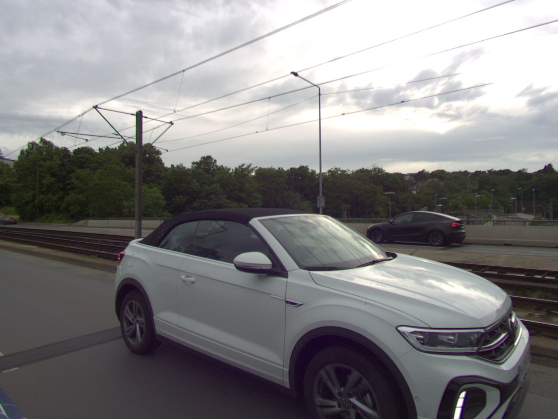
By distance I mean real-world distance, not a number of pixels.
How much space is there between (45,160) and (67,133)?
2436 inches

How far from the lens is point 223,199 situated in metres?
59.5

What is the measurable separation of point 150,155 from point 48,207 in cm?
2193

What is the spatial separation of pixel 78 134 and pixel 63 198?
59.5m

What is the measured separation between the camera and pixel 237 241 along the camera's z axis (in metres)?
4.35

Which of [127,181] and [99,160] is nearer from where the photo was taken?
[127,181]

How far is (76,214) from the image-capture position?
201ft

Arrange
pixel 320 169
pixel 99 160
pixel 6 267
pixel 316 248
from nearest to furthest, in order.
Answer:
1. pixel 316 248
2. pixel 6 267
3. pixel 320 169
4. pixel 99 160

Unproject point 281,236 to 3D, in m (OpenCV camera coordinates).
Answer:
(0.04, 0.33, 4.59)

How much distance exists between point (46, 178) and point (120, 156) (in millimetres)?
17263

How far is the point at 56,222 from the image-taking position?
62.4 metres

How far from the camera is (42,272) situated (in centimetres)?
963

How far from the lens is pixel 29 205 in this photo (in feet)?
216

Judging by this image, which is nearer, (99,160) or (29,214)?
(29,214)

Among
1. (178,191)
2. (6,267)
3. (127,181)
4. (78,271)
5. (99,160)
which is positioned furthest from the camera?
(99,160)

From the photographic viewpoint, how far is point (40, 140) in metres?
66.8

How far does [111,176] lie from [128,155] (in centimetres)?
1210

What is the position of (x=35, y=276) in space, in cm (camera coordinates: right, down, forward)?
(-608, 163, 907)

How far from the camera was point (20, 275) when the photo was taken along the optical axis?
30.4 ft

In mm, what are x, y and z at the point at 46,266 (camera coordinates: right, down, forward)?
(-7096, 1684, 11103)

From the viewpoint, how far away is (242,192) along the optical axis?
67830mm

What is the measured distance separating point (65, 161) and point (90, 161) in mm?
4236

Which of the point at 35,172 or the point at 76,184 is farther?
the point at 35,172
